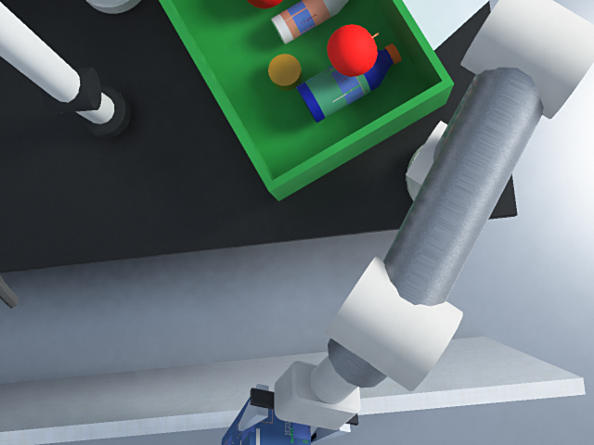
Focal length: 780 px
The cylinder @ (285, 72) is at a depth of 120 cm.
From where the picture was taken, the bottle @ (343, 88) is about 115 cm away.
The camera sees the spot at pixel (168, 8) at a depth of 113 cm.
